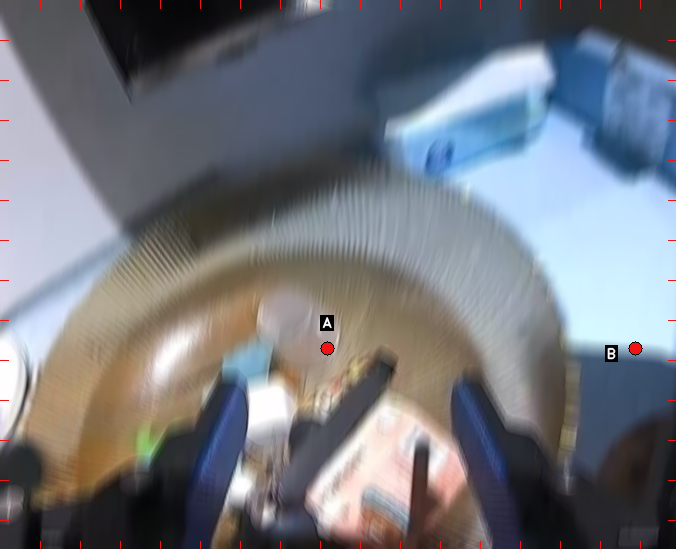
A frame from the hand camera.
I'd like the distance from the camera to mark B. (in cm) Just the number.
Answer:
21.3
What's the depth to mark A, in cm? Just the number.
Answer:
26.2
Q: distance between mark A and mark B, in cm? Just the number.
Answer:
17.7
